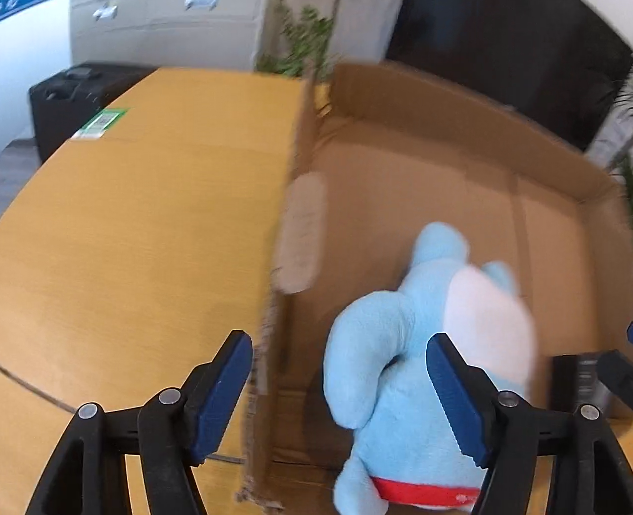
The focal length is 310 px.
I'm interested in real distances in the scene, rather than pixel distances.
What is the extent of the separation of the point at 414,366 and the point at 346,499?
82 millimetres

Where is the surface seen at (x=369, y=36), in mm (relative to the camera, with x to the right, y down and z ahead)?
(196, -880, 984)

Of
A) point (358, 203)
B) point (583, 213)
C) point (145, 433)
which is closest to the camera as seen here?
point (145, 433)

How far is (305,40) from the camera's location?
95.6 cm

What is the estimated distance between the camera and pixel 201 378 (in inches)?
3.09

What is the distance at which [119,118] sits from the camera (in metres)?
0.421

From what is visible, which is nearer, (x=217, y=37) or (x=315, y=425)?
(x=315, y=425)

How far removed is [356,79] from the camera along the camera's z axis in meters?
0.236

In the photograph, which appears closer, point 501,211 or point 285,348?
point 285,348

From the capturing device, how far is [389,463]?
0.129 m

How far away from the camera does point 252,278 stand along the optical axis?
29.8 cm

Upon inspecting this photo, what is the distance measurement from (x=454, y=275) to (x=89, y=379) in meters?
0.287

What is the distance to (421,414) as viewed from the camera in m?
0.132

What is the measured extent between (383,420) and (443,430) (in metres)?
0.032

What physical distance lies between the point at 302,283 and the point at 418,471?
115 mm

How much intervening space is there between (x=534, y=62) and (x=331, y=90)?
105.1 centimetres

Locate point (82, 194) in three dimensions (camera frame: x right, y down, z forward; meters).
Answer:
(-0.301, -0.079, 0.303)

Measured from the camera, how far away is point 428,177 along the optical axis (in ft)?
0.877

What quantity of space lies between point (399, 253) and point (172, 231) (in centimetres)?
23.7

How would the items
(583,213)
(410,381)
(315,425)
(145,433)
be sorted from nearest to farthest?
(145,433) < (410,381) < (315,425) < (583,213)

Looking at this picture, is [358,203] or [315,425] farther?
[358,203]

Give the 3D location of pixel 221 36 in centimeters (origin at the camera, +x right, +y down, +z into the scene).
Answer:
(-29.6, -65.7, 71.4)

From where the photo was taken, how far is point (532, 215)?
0.283 m
